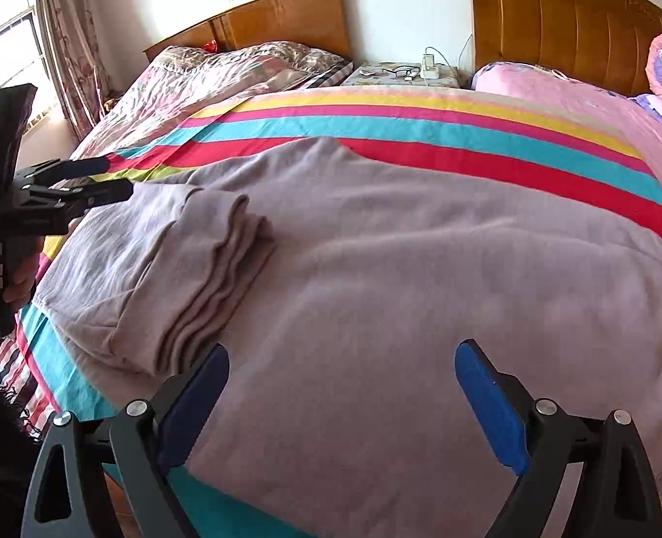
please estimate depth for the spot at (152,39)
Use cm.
Roughly 137.8 cm from the viewpoint.
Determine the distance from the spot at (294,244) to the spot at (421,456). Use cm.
Estimated: 15.8 cm.
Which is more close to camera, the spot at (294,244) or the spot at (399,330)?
The spot at (399,330) is closer.
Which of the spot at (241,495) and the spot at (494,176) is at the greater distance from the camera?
Farther: the spot at (494,176)
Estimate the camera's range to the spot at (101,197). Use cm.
Close to 16.7 cm.
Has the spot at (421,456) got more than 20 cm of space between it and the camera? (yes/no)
No.
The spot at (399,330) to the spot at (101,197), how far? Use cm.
About 22.0 cm, straight-line.
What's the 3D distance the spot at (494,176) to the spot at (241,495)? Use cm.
30.3 cm
